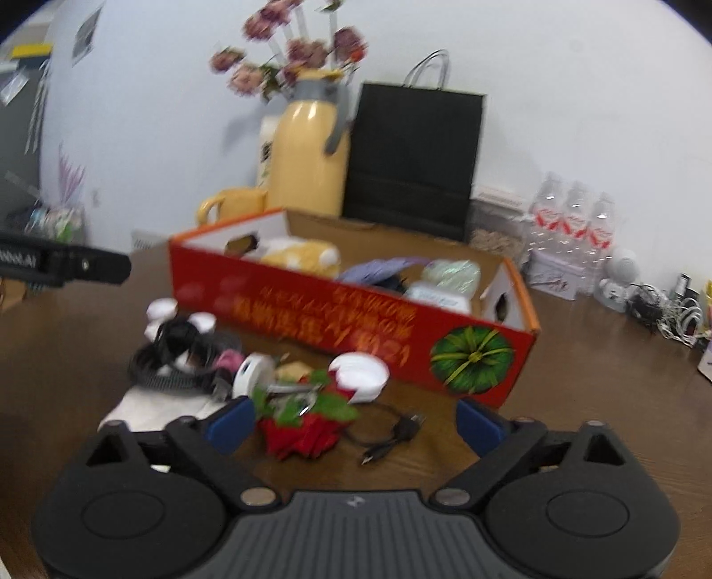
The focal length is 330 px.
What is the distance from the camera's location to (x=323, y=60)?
0.472 meters

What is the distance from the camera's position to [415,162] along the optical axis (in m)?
0.557

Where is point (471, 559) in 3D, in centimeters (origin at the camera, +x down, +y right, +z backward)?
(3.7, 1.8, -3.9)

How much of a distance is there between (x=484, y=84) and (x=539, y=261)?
0.394m

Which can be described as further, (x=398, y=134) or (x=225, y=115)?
(x=225, y=115)

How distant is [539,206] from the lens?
559 millimetres

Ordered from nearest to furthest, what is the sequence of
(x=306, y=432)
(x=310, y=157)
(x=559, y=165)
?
(x=306, y=432) < (x=310, y=157) < (x=559, y=165)

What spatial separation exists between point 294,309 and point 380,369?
0.262 feet

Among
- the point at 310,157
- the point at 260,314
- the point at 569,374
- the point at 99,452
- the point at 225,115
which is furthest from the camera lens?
the point at 225,115

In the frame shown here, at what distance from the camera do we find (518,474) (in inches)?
2.64

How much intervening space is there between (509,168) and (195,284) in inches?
24.60

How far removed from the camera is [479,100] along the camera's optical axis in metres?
0.453

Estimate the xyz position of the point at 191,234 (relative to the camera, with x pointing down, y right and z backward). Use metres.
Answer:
(-0.088, -0.167, -0.296)

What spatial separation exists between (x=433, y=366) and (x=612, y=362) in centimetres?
28.9

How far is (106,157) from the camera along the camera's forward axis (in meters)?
1.022

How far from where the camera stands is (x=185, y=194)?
36.39 inches

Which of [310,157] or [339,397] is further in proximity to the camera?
[310,157]

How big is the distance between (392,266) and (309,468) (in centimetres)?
22.5

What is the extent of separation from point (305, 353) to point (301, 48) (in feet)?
1.774

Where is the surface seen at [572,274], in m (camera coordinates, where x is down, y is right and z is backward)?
(-0.085, 0.388, -0.502)

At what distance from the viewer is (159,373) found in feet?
0.646

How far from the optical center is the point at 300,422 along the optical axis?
0.159 m

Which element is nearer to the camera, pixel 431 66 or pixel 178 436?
pixel 178 436
